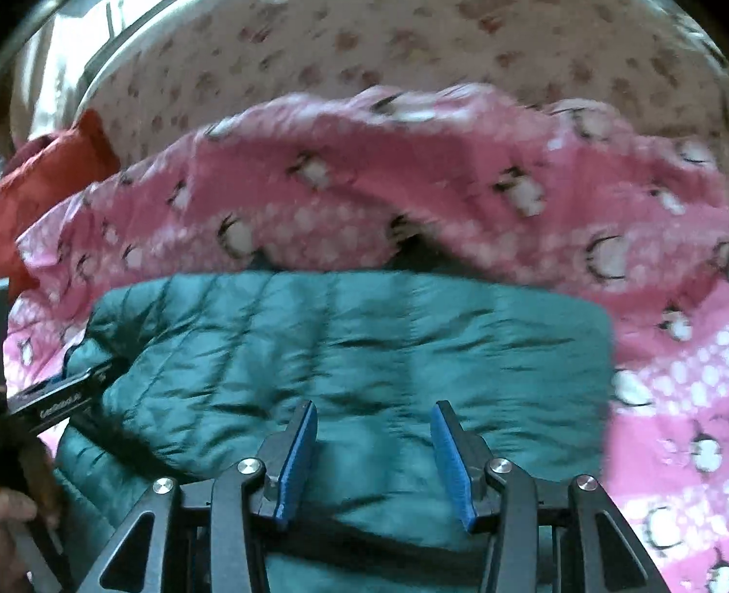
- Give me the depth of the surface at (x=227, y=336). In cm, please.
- 16.1 cm from the camera.
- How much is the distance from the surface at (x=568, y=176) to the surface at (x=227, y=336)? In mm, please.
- roughly 296 mm
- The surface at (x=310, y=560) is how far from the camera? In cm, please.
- 9.5 cm from the camera.
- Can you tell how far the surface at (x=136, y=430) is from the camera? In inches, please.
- The camera is 4.3 in from the surface at (x=136, y=430).
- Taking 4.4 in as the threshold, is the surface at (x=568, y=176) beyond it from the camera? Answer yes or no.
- Yes.
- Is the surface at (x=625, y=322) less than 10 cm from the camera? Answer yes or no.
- No.
